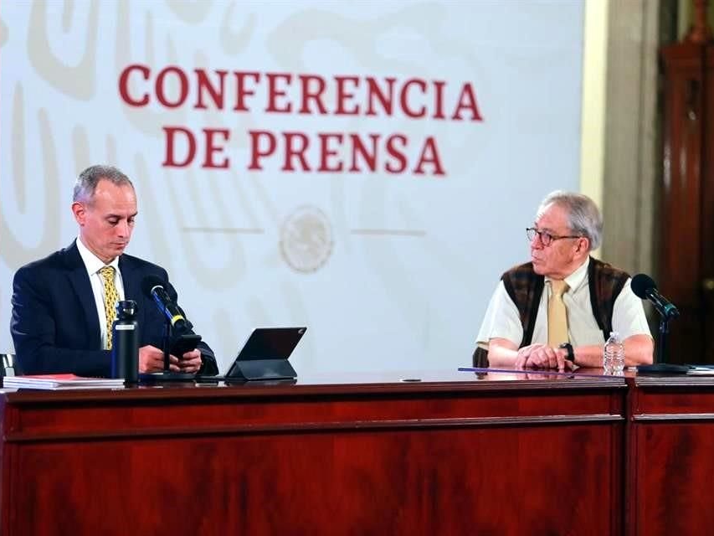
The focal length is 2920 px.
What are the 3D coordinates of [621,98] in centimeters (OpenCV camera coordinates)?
(126, -81, 1393)

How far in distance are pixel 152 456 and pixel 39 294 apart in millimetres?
1891

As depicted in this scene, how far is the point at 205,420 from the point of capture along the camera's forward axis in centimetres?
691

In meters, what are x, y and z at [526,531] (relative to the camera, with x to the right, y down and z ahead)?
(0.45, 0.70, 7.73)

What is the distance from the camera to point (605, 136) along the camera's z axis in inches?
542

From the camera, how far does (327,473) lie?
23.6ft

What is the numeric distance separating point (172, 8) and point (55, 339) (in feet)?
10.2

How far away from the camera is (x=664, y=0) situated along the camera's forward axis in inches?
574

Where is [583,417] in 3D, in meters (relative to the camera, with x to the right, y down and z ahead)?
(0.62, 0.41, 7.93)

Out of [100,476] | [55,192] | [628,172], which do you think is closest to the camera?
[100,476]

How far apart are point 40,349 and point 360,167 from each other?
3.83 m

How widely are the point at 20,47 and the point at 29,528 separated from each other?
4788 millimetres

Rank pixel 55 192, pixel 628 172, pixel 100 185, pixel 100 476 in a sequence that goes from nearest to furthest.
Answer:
1. pixel 100 476
2. pixel 100 185
3. pixel 55 192
4. pixel 628 172

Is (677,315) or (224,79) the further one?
(224,79)

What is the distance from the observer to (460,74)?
12.3 m

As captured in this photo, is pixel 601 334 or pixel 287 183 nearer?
pixel 601 334

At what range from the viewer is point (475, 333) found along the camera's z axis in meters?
12.4

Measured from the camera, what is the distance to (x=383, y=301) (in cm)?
1220

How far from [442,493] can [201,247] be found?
424cm

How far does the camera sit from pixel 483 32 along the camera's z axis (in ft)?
40.7

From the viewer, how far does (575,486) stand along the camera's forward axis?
7886 mm

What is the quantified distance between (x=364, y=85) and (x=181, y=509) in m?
5.41
